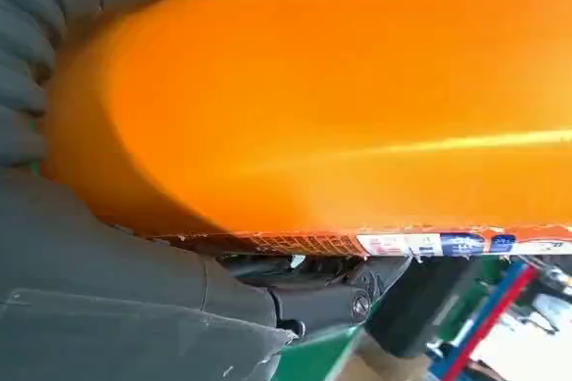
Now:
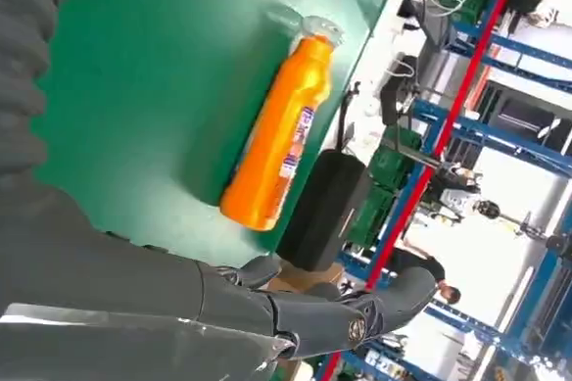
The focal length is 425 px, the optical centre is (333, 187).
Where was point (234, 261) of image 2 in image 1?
hidden
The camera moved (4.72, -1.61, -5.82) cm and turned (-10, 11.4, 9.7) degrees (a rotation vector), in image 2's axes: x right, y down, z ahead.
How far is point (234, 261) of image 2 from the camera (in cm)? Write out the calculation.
Match in image 1: hidden, so can't triangulate
Depth by eye ≈ 71.7 cm
